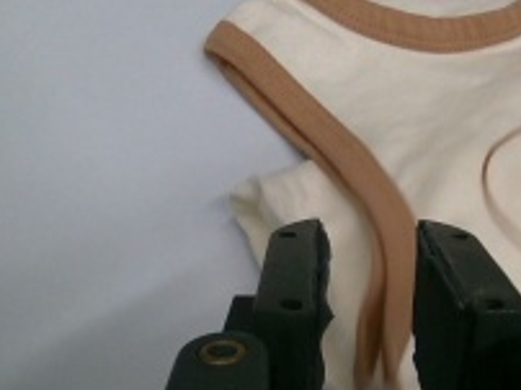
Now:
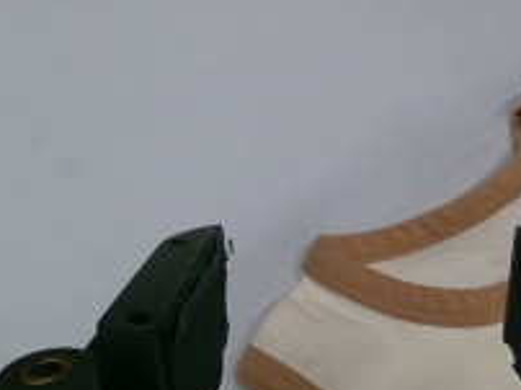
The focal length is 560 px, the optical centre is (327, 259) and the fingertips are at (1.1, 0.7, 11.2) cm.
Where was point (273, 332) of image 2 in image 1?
[244, 14]
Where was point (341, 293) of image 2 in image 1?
[310, 3]
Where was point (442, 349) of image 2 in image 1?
[393, 59]
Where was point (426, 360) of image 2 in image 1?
[378, 66]
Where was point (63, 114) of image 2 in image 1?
out of view
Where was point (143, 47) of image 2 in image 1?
out of view
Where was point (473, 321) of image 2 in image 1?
[423, 45]
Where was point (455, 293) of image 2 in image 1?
[412, 17]
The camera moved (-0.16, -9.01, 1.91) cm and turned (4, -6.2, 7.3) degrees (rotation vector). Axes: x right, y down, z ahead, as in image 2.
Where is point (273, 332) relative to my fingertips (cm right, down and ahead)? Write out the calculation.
Match in image 1: (244, 14)
Lens distortion: small
With the camera's turn undone = (244, 14) rotated by (-4, 6.2, -7.3) degrees = (280, 70)
Parallax in y = 70 − 332 = -262 px
Pixels from centre = 70 − 259 = -189 px
Depth = (focal length × move down − pixels from centre × move ahead) ÷ parallax = (560 × (-9.01) − (-189) × 1.91) ÷ (-262) = (-5045.6 − (-360.99)) ÷ (-262) = -4684.61 ÷ (-262) = 17.9 cm
Right of the camera = (x − centre x) × depth ÷ focal length = (273 − 327) × 17.9 ÷ 560 = -1.7 cm
Down from the camera = (y − centre y) × depth ÷ focal length = (332 − 259) × 17.9 ÷ 560 = 2.3 cm
From the fingertips = (right, down, depth) − fingertips = (-1.7, 2.3, 17.9) − (1.1, 0.7, 11.2) = (-2.8, 1.6, 6.7) cm
Between the fingers? no
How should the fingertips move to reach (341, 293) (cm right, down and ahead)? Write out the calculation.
Match in image 1: (310, 3)
Lens distortion: small
With the camera's turn undone = (310, 3) rotated by (-4, 6.2, -7.3) degrees = (341, 49)
Parallax in y = 49 − 293 = -244 px
Pixels from centre = 49 − 259 = -210 px
Depth = (focal length × move down − pixels from centre × move ahead) ÷ parallax = (560 × (-9.01) − (-210) × 1.91) ÷ (-244) = (-5045.6 − (-401.1)) ÷ (-244) = -4644.5 ÷ (-244) = 19.0 cm
Right of the camera = (x − centre x) × depth ÷ focal length = (341 − 327) × 19.0 ÷ 560 = 0.5 cm
Down from the camera = (y − centre y) × depth ÷ focal length = (293 − 259) × 19.0 ÷ 560 = 1.2 cm
From the fingertips = (right, down, depth) − fingertips = (0.5, 1.2, 19.0) − (1.1, 0.7, 11.2) = (-0.6, 0.5, 7.8) cm
Between the fingers? no
